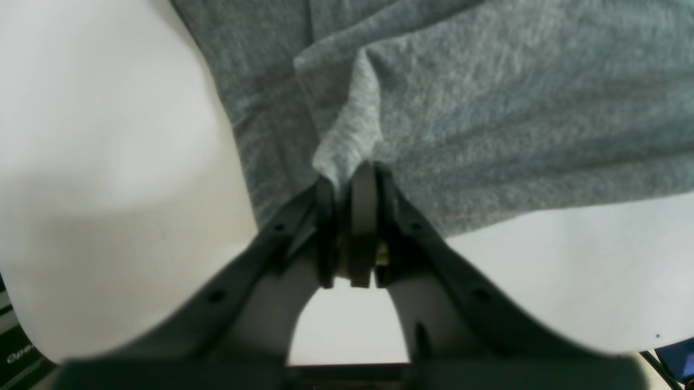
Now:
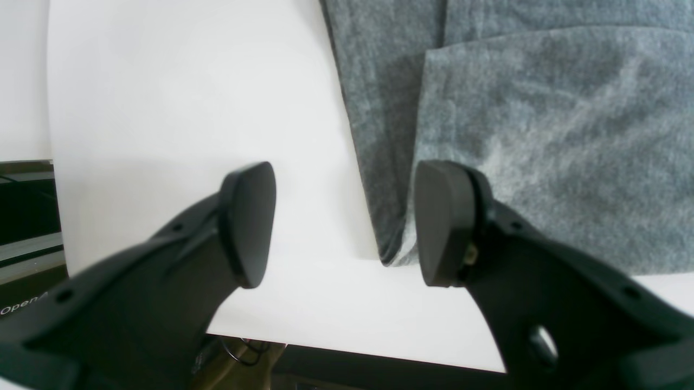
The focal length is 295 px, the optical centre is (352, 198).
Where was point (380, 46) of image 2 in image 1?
[245, 33]
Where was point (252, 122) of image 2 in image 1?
[136, 137]
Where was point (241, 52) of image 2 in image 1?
[109, 62]
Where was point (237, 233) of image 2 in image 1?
on the gripper
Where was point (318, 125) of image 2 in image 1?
[203, 131]
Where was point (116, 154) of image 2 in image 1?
[13, 193]
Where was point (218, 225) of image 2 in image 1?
on the gripper
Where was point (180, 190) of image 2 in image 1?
[83, 222]
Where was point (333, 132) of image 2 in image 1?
[219, 136]
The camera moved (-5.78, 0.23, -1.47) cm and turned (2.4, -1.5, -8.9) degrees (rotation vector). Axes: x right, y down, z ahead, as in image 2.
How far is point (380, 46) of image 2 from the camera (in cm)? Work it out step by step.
Match in image 1: (245, 33)
Lens distortion: small
With the camera's turn undone = (245, 33) rotated by (-2.4, 1.5, 8.9) degrees = (281, 37)
Shift in x = 281 - 380 = -99 px
Pixels from centre = 281 - 352 = -71 px
Depth = (focal length × move right - pixels from centre × move ahead) / shift = (295 × (-5.78) - (-71) × (-1.47)) / (-99) = (-1705.1 - 104.37) / (-99) = -1809.47 / (-99) = 18.3 cm
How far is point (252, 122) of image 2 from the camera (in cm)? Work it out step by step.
Match in image 1: (136, 137)
Lens distortion: small
With the camera's turn undone = (136, 137) rotated by (-2.4, 1.5, 8.9) degrees = (160, 120)
Shift in x = 160 - 252 = -92 px
Pixels from centre = 160 - 352 = -192 px
Depth = (focal length × move right - pixels from centre × move ahead) / shift = (295 × (-5.78) - (-192) × (-1.47)) / (-92) = (-1705.1 - 282.24) / (-92) = -1987.34 / (-92) = 21.6 cm
